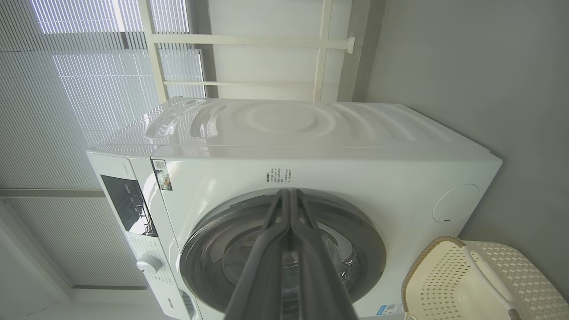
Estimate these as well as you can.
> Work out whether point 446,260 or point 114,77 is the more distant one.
point 114,77
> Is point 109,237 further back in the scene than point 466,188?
yep
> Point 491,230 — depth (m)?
0.442m
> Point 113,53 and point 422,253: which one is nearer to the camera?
point 422,253
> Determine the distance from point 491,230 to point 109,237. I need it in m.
2.115m
